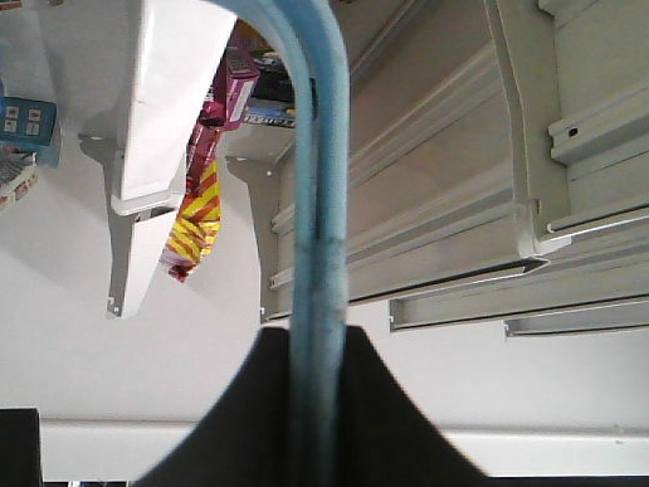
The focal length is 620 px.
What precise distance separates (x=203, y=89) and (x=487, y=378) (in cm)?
131.8

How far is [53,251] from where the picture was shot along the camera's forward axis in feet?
4.013

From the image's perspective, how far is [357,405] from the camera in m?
0.093

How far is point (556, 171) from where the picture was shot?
1.532ft

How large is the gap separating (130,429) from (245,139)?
63.7 cm

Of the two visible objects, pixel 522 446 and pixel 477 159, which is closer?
pixel 477 159

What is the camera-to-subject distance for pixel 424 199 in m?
0.669

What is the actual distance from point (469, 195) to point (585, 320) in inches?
28.05

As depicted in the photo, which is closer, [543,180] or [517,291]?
[543,180]

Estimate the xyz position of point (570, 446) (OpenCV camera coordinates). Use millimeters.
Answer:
(592, 487, 1544)

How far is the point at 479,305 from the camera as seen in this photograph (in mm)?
1061

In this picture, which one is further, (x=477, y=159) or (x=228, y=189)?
(x=228, y=189)

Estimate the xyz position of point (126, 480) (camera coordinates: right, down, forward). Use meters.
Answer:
(-0.401, 0.478, 1.288)

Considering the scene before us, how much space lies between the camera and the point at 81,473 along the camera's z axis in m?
1.254

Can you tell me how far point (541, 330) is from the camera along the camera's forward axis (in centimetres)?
128.7

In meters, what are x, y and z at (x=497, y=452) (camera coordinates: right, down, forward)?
(0.397, 0.479, 1.468)

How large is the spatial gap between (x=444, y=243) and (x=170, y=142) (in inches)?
14.76

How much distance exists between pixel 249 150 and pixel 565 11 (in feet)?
2.777

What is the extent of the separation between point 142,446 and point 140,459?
0.027 m

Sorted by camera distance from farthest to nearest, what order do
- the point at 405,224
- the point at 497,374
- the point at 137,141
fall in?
the point at 497,374
the point at 405,224
the point at 137,141

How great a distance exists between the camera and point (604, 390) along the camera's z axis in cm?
158.3

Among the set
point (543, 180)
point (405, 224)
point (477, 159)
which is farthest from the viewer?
point (405, 224)

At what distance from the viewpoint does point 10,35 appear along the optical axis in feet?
2.723
